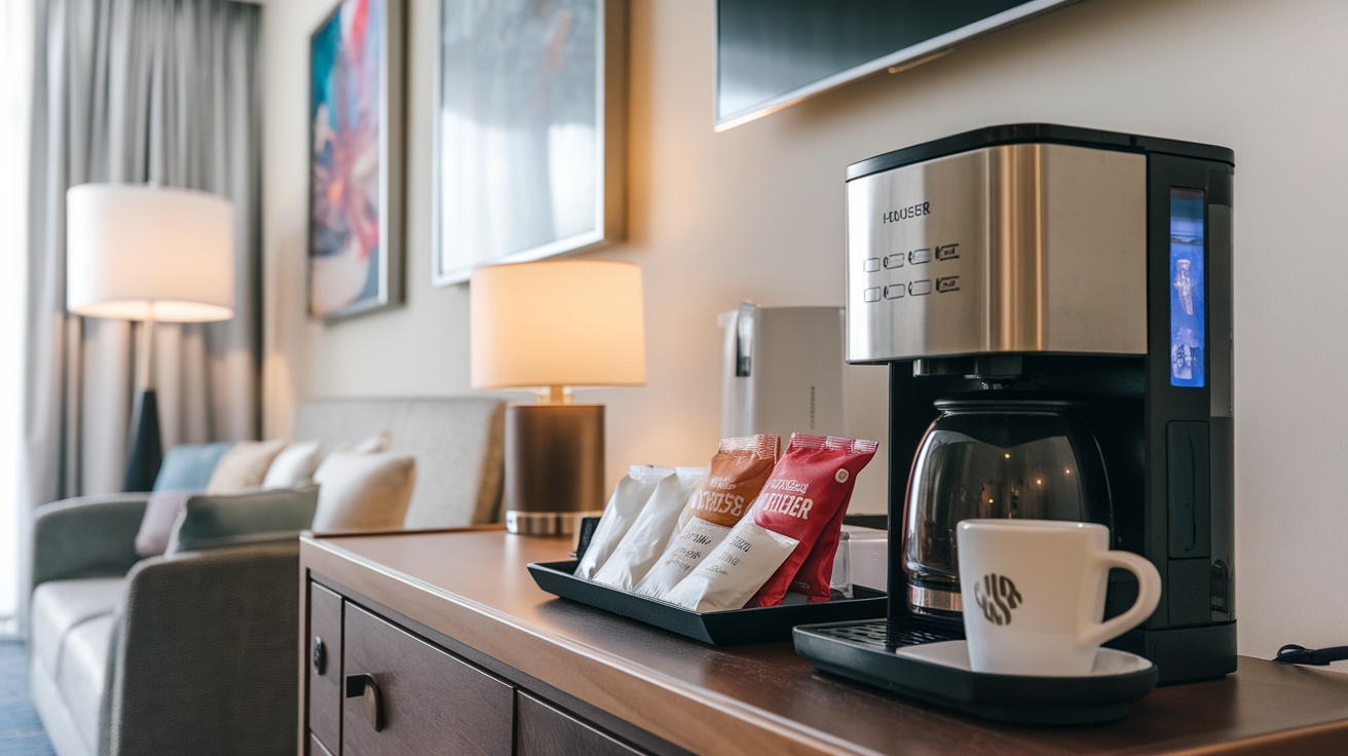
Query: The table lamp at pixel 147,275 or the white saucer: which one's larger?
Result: The table lamp
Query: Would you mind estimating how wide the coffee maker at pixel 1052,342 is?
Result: About 21.9 centimetres
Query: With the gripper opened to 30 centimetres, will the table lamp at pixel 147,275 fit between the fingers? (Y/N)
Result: N
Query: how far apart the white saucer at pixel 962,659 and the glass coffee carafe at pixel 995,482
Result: About 11.0 centimetres
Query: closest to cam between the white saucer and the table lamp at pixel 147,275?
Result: The white saucer
